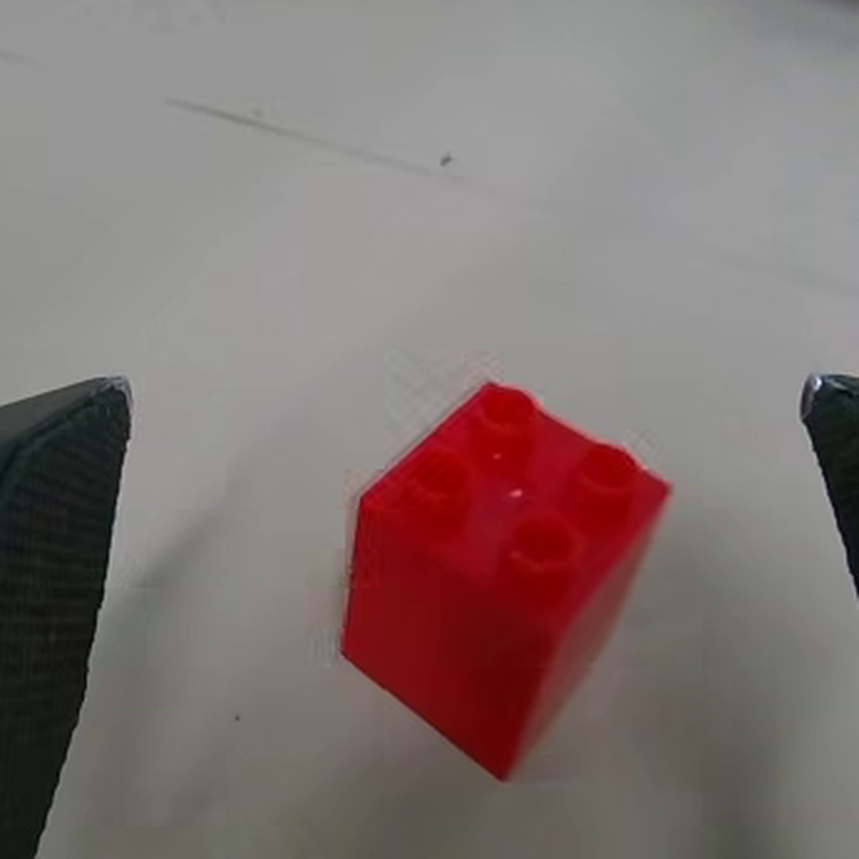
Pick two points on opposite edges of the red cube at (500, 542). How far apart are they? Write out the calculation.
Real span ≈ 4.5 cm
Edges: (398, 696), (575, 430)
Apparent span = sqrt((575 - 398)^2 + (696 - 430)^2) = 320 px
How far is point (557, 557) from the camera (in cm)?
11.8
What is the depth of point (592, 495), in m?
0.12
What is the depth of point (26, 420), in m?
0.08
